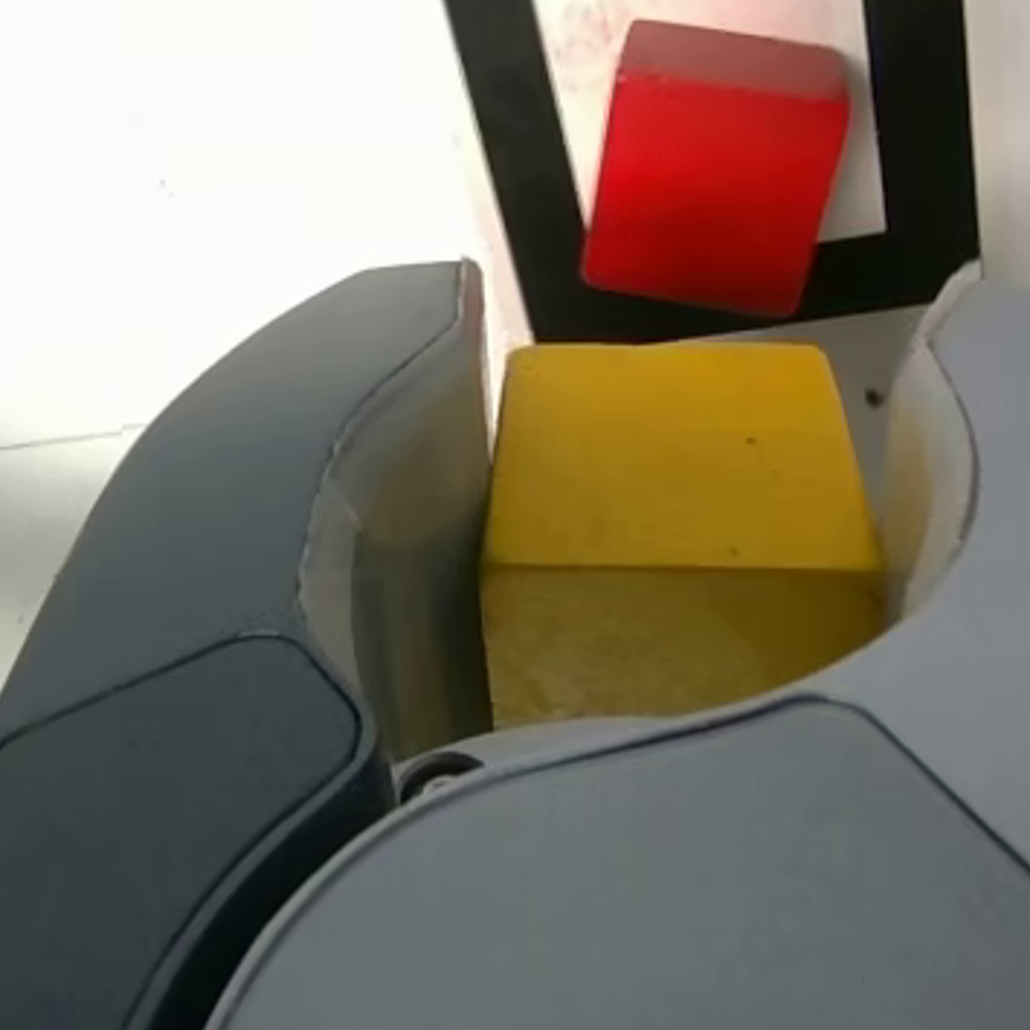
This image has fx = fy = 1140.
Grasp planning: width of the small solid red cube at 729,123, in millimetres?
around 39 millimetres
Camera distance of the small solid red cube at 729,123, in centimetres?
around 19 centimetres
